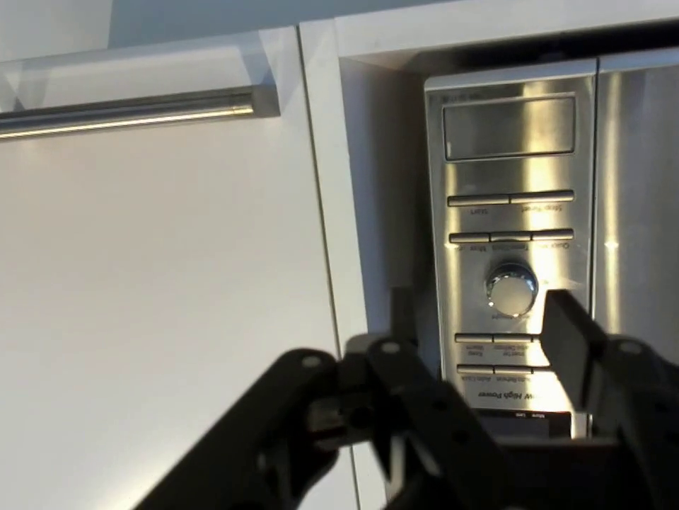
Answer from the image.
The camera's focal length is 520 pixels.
Checking the point at (116, 388) against the slim silver buttons @ (511, 236), the farther from the camera turns out to be the point at (116, 388).
Seen from the camera, of the point at (97, 333) and the point at (166, 45) the further one is the point at (97, 333).
The point at (250, 219) lies at roughly 0.31 meters from the camera.
The segment joining the point at (608, 47) and the slim silver buttons @ (511, 236) has a length of 0.11 meters.
Seen from the camera, the point at (489, 452) lies at a depth of 0.08 meters.
Taking depth into account, the point at (116, 388) and the point at (489, 452) are 0.35 meters apart.
The camera sees the point at (376, 230) at a depth of 0.32 meters.
